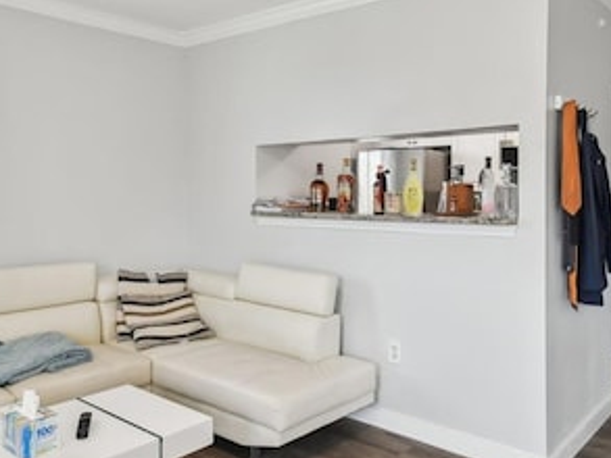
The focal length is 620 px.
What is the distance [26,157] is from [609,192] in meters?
3.34

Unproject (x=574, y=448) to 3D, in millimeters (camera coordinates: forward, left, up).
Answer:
(3216, -1354, -1098)

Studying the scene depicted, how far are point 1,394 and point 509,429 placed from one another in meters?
2.39

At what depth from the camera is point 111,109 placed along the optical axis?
4.17 m

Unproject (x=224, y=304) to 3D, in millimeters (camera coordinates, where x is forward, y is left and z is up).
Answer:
(3904, 508, -465)

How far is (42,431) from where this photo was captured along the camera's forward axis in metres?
2.26

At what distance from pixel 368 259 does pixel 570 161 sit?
1.20 meters

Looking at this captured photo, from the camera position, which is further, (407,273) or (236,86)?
(236,86)

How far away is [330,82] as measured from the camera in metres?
3.68

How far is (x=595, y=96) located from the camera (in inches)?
134

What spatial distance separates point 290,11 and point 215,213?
4.95 feet

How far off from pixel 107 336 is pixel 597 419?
114 inches

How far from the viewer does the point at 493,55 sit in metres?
2.99

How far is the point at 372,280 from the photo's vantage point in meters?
3.53

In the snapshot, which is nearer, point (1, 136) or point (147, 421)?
point (147, 421)

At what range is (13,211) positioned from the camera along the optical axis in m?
3.70

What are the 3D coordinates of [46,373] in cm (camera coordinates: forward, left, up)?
(313, 129, -71)

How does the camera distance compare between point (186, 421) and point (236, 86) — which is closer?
point (186, 421)

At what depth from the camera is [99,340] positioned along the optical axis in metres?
3.80

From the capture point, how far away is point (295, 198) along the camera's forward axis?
4.39 metres

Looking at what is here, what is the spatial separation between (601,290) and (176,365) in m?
2.19

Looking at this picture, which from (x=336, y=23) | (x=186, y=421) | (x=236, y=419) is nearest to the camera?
(x=186, y=421)

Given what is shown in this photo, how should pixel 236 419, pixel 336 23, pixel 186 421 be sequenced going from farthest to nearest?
pixel 336 23 > pixel 236 419 > pixel 186 421
